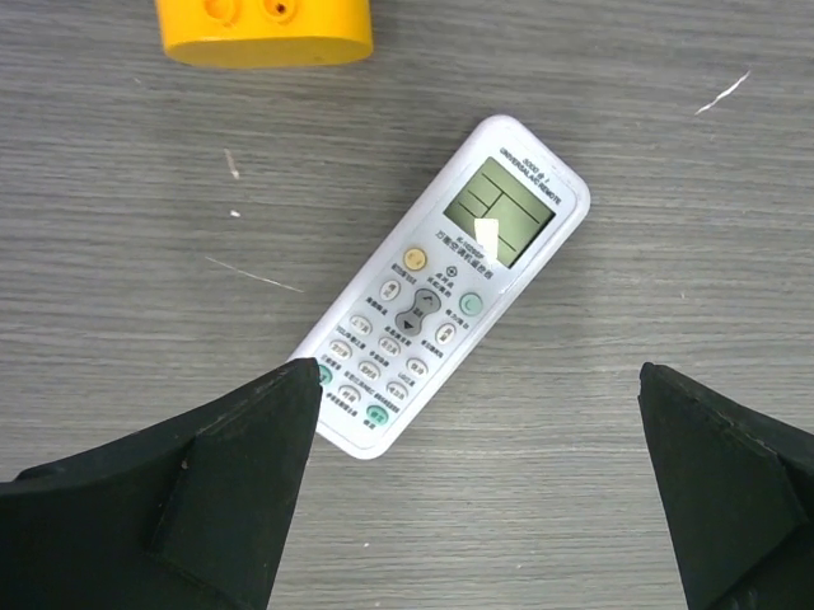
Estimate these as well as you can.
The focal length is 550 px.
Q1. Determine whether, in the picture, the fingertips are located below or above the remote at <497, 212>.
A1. below

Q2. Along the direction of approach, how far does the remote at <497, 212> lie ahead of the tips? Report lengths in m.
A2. 0.066 m

